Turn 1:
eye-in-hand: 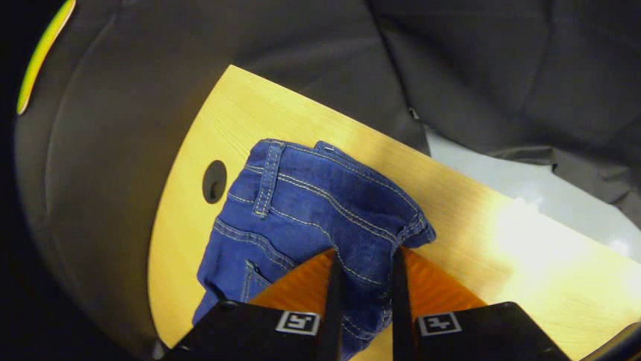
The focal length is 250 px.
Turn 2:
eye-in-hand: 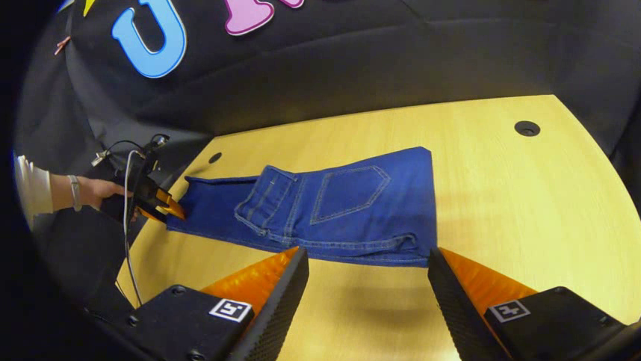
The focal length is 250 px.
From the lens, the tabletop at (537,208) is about 10 in away.
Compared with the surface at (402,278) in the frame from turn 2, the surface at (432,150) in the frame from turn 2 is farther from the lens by 5 in.
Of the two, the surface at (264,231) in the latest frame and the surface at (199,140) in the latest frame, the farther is the surface at (199,140) in the latest frame.
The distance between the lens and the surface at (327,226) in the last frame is 14 in.
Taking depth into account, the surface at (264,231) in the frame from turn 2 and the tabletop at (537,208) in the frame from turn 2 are 17 in apart.
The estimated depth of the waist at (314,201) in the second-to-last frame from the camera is 6 in.
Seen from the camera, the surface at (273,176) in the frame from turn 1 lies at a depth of 7 in.
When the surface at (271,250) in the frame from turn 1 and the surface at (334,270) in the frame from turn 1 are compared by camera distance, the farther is the surface at (271,250) in the frame from turn 1.
